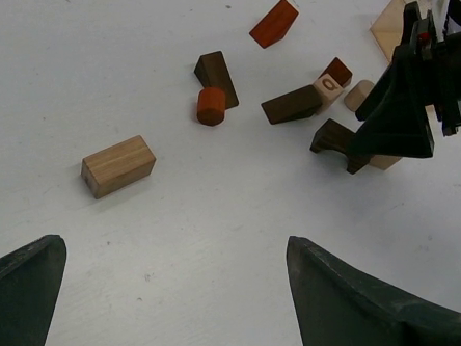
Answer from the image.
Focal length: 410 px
Figure out whether the dark brown block at [211, 71] lies left or right of the hand.
=> Right
What's the depth to the dark brown block at [211, 71]? A rough figure will do.
=> Approximately 45 cm
